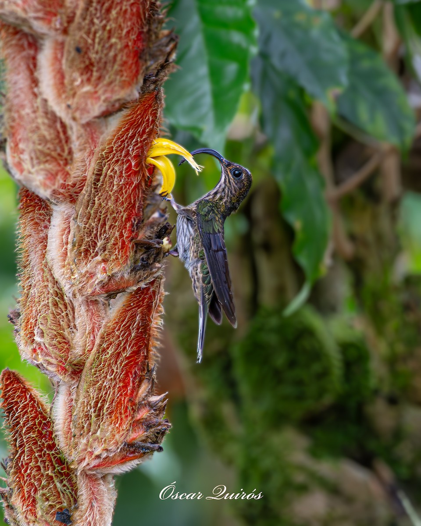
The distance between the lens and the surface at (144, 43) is 30 cm.
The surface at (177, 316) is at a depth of 87 cm.
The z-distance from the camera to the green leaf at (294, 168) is 59 cm.
